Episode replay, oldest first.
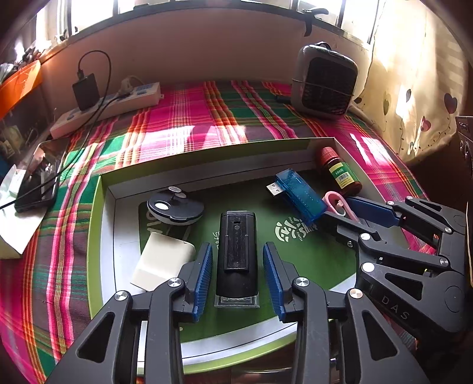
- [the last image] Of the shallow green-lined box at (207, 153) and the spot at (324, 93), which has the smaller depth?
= shallow green-lined box at (207, 153)
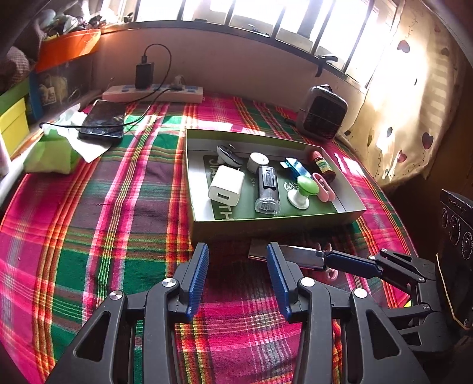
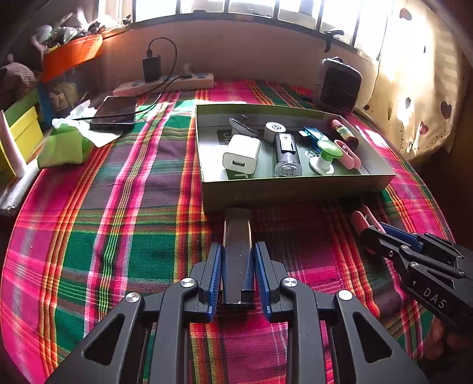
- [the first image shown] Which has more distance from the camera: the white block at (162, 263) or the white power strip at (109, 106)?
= white power strip
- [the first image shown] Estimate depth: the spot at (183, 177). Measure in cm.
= 15.6
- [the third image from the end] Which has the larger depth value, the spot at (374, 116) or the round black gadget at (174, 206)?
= spot at (374, 116)
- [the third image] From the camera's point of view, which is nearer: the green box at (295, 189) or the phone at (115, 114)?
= green box
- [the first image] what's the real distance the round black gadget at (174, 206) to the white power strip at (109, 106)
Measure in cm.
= 27.8
